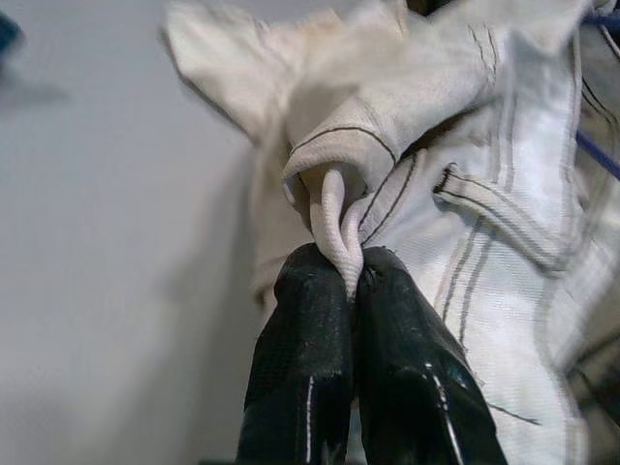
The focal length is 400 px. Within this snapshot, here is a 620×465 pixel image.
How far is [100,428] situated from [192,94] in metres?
0.258

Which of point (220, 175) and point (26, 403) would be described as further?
point (220, 175)

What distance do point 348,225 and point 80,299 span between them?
0.517 ft

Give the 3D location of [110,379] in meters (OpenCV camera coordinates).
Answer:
(-0.084, 0.060, 0.162)

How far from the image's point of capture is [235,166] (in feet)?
0.890

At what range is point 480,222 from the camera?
5.20 inches

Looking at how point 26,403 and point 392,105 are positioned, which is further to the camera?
point 26,403

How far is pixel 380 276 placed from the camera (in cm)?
7.5

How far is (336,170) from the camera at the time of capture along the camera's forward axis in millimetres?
83

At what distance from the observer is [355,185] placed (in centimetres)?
8.5

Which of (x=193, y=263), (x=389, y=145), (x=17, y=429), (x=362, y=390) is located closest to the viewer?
(x=362, y=390)

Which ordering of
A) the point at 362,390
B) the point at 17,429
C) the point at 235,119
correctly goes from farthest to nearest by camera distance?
the point at 235,119 → the point at 17,429 → the point at 362,390

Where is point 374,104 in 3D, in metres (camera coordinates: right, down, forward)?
(0.014, -0.031, 0.093)

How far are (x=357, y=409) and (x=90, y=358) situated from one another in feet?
0.468

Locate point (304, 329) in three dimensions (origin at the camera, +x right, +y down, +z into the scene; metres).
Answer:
(-0.002, 0.015, 0.062)

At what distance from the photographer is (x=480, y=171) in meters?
0.142

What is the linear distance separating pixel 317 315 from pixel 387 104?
0.056 meters

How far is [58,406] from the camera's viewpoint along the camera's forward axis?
0.495 feet

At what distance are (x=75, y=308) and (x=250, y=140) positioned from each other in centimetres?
16.7

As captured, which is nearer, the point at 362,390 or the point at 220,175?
the point at 362,390

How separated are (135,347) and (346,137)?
14.3cm

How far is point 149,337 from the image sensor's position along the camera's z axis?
178 millimetres

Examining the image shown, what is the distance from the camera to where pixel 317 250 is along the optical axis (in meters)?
0.081
